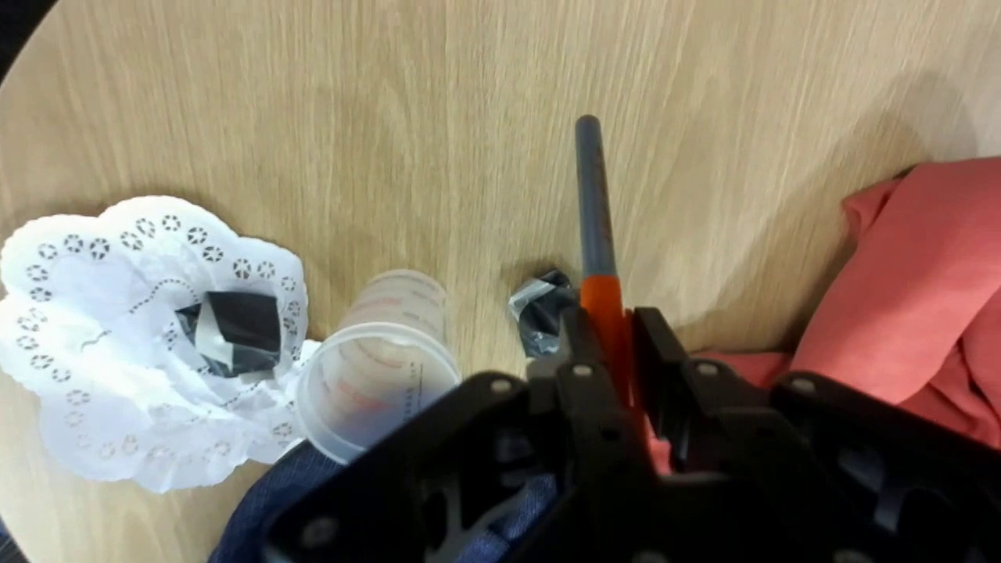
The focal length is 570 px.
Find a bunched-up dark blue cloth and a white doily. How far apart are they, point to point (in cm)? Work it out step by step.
Bunched-up dark blue cloth: at (303, 467), depth: about 43.8 cm
White doily: at (154, 423), depth: about 42.8 cm
Gap across the image: about 11.4 cm
Depth gap = 43.8 - 42.8 = 1.0 cm
Total distance = sqrt(gap across the image^2 + depth gap^2) = sqrt(11.4^2 + 1.0^2) = 11.4 cm
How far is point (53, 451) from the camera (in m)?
0.412
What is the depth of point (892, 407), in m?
0.113
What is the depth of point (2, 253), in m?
0.368
